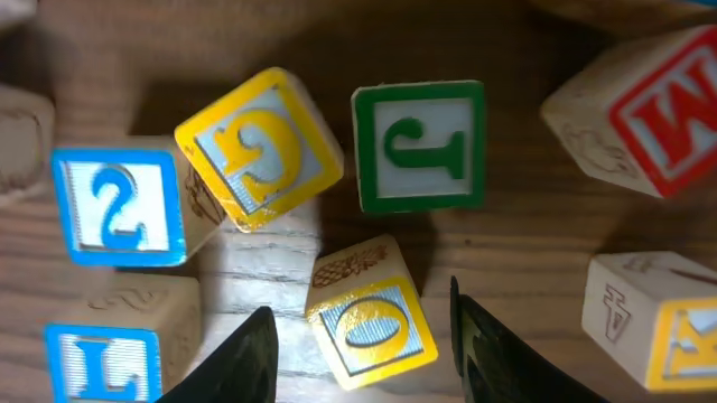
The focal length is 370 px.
### From the camera's perspective, is 'to the left of the yellow block at (683, 362)' a wrong description of where the cube at (364, 314) is?
no

### Sweeping a vertical line from the image's left edge toward its right, would it reach the green block at (419, 121) before the yellow block at (683, 362)?
yes

